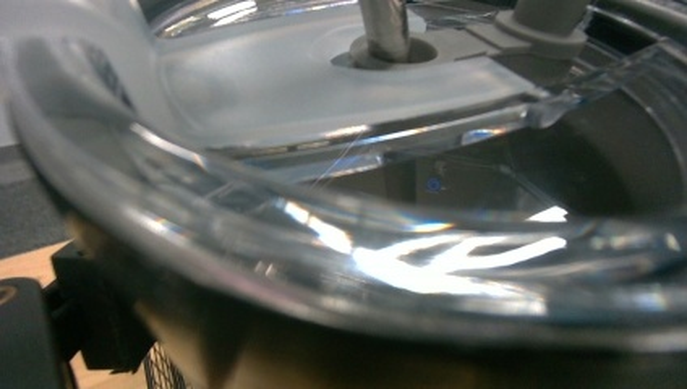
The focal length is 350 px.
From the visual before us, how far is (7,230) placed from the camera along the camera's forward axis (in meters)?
1.20

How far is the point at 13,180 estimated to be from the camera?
1.39m

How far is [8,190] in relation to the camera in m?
1.34

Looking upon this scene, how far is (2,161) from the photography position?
4.793ft

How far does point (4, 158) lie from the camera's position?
1.48m

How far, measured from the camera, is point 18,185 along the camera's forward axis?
1369 millimetres

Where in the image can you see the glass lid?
(349,201)
